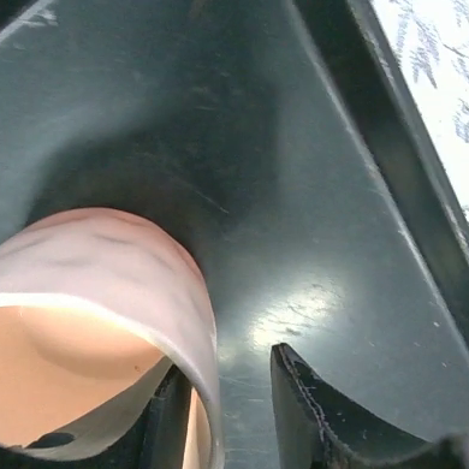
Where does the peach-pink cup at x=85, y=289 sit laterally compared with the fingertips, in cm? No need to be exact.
3 cm left

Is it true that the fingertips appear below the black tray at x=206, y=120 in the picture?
yes

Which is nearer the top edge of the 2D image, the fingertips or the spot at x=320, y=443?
the fingertips

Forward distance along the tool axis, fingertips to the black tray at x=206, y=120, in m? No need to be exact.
0.08 m

